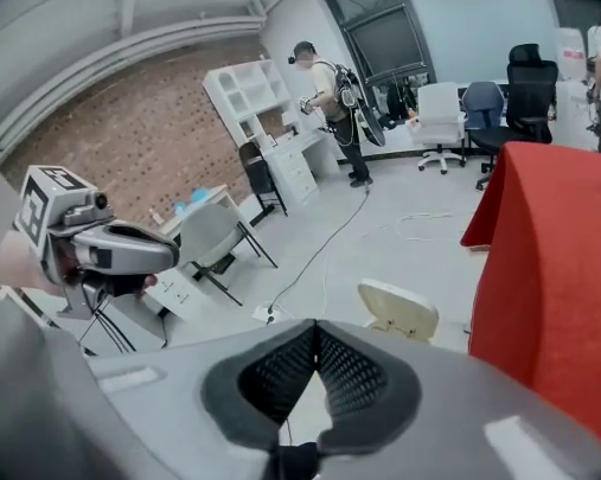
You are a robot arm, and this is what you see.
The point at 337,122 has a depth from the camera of 5.1 ft.
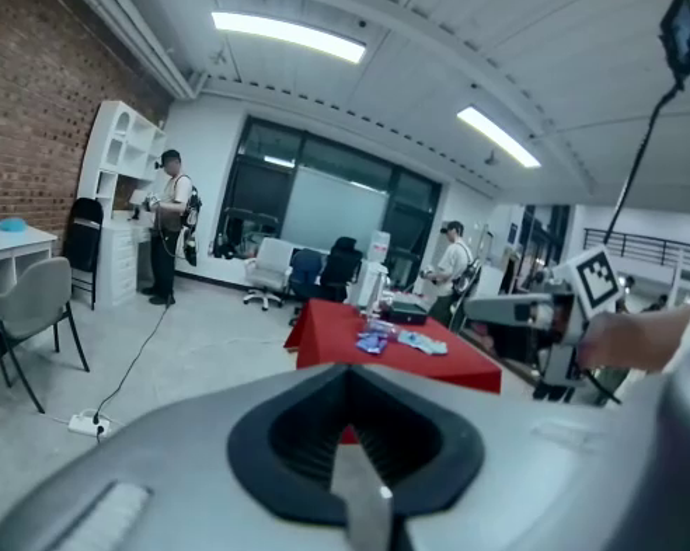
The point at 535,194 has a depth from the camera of 9.2 ft.
